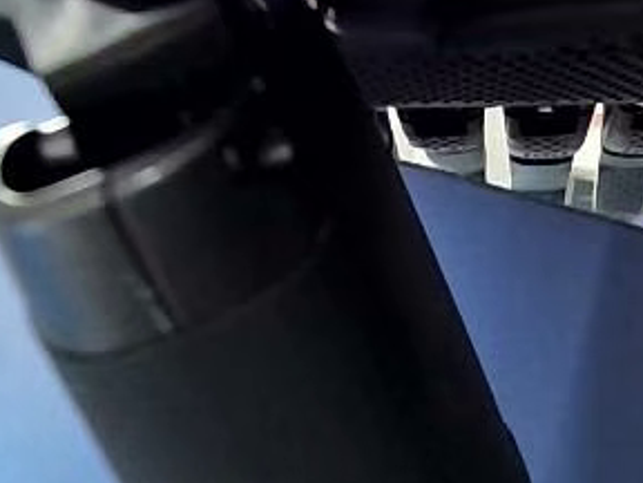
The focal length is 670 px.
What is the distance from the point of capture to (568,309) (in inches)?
4.71

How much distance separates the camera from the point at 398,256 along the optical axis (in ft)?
0.199

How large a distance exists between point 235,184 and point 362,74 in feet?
0.073

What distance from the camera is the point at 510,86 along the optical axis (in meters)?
0.069

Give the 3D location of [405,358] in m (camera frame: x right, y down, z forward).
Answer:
(0.007, 0.011, 0.060)

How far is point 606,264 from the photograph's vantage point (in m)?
0.117

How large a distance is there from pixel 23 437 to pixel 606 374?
4.87 inches

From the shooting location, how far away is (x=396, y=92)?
0.072 metres

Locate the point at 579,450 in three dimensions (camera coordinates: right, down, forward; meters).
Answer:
(0.049, 0.040, 0.120)

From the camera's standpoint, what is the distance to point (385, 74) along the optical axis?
6.8cm

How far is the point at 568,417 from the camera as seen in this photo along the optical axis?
121 mm

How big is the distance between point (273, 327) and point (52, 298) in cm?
1.7

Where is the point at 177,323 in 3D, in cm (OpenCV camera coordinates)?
(-1.1, 0.6, 5.4)

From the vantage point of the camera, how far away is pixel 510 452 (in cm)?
7.1

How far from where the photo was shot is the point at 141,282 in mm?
53

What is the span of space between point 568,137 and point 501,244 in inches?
0.89
